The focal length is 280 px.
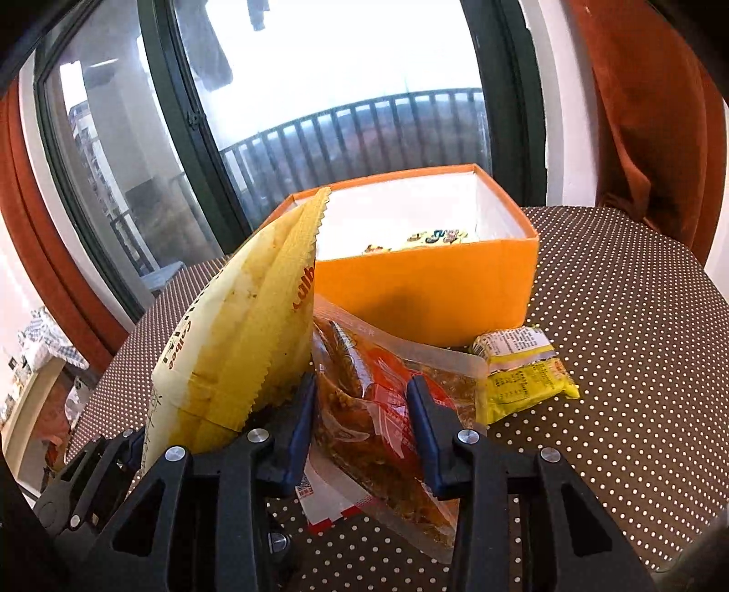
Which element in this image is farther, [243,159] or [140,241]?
[140,241]

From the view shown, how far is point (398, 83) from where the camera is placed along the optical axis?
19.02 inches

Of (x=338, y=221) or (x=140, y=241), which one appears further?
(x=140, y=241)

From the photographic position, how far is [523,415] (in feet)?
0.646

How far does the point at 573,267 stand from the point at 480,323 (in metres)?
0.208

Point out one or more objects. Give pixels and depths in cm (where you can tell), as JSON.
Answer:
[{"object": "red-and-white packet", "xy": [328, 501], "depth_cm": 17.3}, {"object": "brown dotted tablecloth", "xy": [638, 342]}, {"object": "small yellow snack pack", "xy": [524, 374], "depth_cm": 19.4}, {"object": "orange box", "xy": [424, 292], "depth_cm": 22.9}, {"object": "clear red-orange snack pouch", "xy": [378, 410]}]

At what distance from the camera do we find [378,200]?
410 mm

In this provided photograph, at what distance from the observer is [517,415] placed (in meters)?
0.199

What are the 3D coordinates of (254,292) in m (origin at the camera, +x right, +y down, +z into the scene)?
(-0.038, -0.006, 0.092)

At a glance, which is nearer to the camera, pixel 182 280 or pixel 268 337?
pixel 268 337

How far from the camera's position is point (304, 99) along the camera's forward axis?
0.526 meters

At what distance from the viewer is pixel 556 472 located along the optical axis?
0.177ft

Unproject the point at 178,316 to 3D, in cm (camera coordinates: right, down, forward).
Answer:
(-35.9, 1.1, 46.2)

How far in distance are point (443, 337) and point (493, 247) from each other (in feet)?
0.343

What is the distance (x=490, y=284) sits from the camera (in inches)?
8.48

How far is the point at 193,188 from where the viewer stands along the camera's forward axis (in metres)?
0.621

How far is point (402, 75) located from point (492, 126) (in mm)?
242

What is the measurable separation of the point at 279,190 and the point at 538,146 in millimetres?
676
